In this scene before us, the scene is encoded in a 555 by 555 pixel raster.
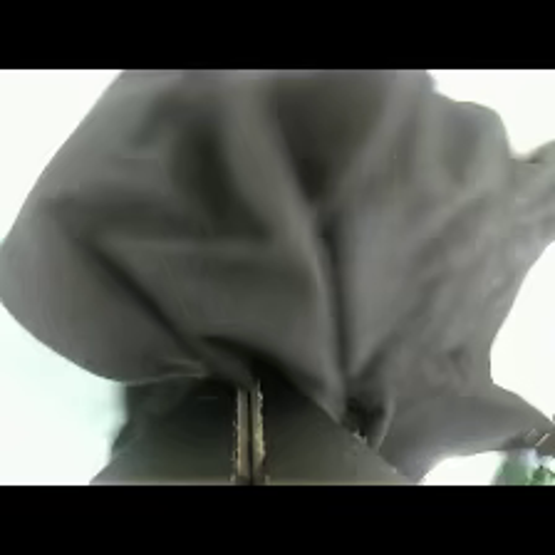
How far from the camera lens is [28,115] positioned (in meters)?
0.179

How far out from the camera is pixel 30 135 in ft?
0.596
